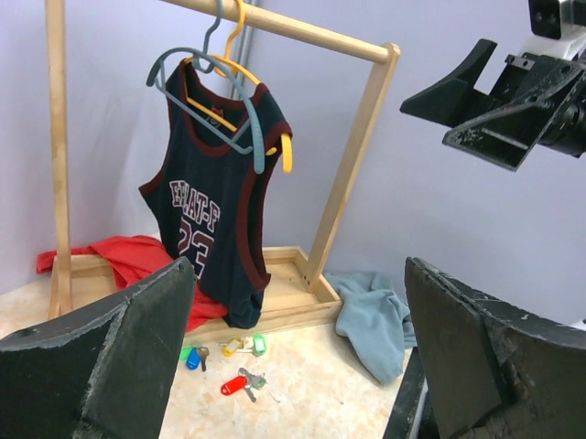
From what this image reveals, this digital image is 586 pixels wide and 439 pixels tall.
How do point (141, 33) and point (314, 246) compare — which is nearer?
point (141, 33)

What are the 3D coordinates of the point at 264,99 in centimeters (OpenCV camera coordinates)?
(-4.5, -16.4, 48.3)

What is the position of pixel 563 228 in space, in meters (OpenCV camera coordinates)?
(0.536, 0.016, 0.714)

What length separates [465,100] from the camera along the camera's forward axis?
0.409m

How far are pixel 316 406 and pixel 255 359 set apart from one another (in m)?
0.140

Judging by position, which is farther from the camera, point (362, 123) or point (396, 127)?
point (396, 127)

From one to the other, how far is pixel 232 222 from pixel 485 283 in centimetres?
61.4

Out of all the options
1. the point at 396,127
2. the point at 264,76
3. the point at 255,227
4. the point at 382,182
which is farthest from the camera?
the point at 264,76

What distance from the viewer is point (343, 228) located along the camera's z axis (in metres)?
0.949

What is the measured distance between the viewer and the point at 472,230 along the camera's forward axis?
2.619 ft

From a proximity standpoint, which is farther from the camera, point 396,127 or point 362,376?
point 396,127

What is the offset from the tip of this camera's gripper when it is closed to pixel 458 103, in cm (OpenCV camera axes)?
(18.5, -15.4, 26.1)

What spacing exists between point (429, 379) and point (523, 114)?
29.6 centimetres

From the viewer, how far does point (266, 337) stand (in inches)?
28.87

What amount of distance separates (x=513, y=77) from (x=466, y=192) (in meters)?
0.443

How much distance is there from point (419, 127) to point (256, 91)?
445 mm

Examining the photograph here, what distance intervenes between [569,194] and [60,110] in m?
0.876

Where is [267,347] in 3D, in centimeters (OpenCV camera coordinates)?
(-5.9, 25.5, 71.0)

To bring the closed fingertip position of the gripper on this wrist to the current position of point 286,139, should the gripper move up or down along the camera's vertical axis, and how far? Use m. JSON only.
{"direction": "up", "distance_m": 0.122}

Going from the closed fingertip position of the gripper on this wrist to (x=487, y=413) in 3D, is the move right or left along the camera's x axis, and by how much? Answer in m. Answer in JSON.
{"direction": "right", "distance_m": 0.044}

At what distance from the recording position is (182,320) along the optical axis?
0.133 metres

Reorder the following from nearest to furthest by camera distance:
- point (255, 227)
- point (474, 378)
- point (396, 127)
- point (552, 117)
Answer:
point (474, 378) < point (552, 117) < point (255, 227) < point (396, 127)

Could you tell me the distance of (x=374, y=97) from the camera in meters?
0.678

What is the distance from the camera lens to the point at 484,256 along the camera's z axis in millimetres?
802

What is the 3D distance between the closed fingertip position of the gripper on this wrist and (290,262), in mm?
827

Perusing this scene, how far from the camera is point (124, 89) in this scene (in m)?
0.699

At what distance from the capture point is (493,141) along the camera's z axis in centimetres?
33.1
